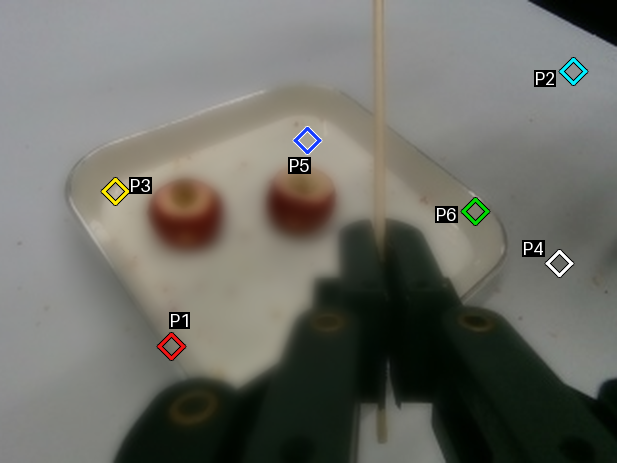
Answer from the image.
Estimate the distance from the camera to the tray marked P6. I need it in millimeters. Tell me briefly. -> It's roughly 197mm from the lens.
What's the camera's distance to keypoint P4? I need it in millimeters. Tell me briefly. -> About 201mm.
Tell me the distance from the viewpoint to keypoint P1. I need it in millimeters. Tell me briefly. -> Close to 146mm.
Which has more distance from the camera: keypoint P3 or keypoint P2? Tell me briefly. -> It would be keypoint P2.
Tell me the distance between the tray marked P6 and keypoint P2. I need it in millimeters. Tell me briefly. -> Estimated: 241mm.
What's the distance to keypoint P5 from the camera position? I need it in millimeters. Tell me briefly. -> Maybe 232mm.
